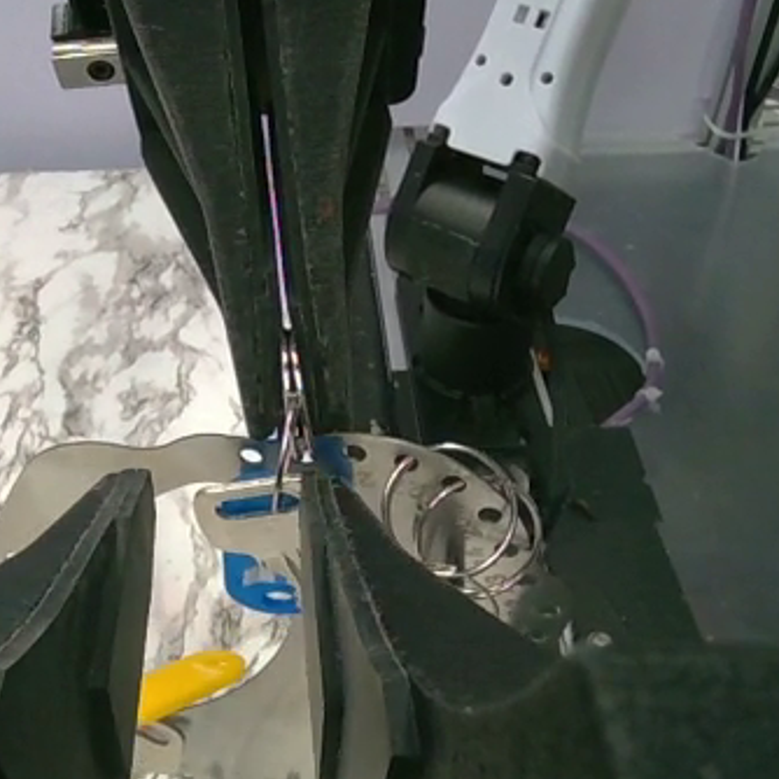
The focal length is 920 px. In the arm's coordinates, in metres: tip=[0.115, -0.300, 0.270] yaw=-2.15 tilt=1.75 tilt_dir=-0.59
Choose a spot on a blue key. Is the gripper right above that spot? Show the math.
Blue key: pixel (260, 572)
Going straight down, the gripper lands: below the image
Error right in the image ≈ 0.003 m
Error up in the image ≈ 0.012 m
Image right, in the arm's axes = (cos(yaw), sin(yaw)) = (cos(-2.15), sin(-2.15)) = (-0.547, -0.837)
Image up, in the arm's axes = (-sin(yaw), cos(yaw)) = (0.837, -0.547)
Move = error right × image right + error up × image up = 0.003 × (-0.547, -0.837) + 0.012 × (0.837, -0.547) = (0.008, -0.009) m
New position = tip + move = (0.115, -0.300) + (0.008, -0.009) = (0.123, -0.309) m
Distance to move = √(0.008² + (-0.009)²) = 0.012 m
Lined up (within 0.02 m)? 0.012 < 0.02, so yes
